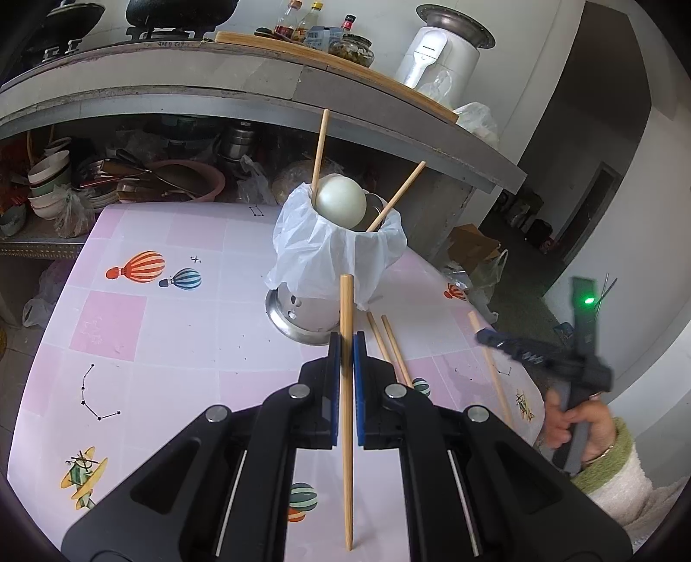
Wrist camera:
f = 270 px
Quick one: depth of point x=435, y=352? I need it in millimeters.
390mm

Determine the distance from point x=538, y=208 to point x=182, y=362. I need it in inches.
197.6in

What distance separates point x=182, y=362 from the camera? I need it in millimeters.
236mm

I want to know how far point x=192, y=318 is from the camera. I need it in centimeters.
28.0cm

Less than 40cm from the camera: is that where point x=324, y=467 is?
yes

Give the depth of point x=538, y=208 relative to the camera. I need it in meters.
3.617m

